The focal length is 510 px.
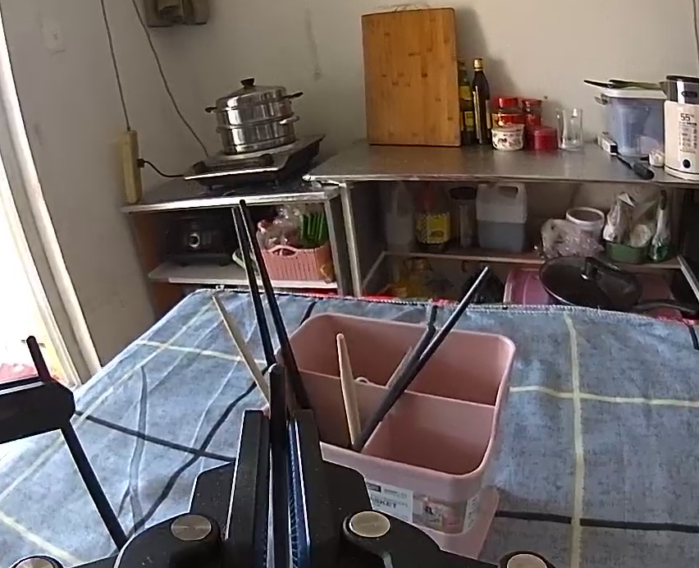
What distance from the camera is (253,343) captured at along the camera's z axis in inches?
23.72

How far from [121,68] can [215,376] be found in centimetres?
132.3

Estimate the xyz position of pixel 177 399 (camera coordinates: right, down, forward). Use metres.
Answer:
(-0.181, 0.123, 0.507)

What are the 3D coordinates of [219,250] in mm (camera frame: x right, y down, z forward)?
(-414, -108, 1581)

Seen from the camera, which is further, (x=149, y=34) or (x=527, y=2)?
(x=149, y=34)

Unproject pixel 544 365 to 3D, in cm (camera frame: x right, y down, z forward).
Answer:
(20.5, 8.2, 49.5)

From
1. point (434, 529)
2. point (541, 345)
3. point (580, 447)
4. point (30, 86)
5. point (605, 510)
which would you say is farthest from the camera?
point (30, 86)

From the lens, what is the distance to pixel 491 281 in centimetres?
163.0

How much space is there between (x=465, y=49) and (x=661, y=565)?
4.933 ft

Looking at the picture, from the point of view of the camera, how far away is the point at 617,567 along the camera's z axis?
0.894 ft

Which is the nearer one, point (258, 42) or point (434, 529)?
point (434, 529)

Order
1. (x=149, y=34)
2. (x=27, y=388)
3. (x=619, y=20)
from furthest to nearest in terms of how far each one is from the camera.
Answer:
(x=149, y=34) > (x=619, y=20) > (x=27, y=388)

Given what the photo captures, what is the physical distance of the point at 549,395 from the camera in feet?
1.48

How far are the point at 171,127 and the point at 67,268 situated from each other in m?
0.65

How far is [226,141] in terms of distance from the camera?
4.841 feet

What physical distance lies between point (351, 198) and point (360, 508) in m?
1.27

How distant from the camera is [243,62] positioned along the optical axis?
5.478 feet

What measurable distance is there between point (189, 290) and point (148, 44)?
0.89m

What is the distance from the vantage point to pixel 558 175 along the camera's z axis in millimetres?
1120

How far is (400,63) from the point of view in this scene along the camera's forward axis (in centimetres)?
148.0

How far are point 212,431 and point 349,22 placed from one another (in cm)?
146.4

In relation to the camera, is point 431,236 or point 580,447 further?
point 431,236

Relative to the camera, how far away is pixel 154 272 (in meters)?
1.61
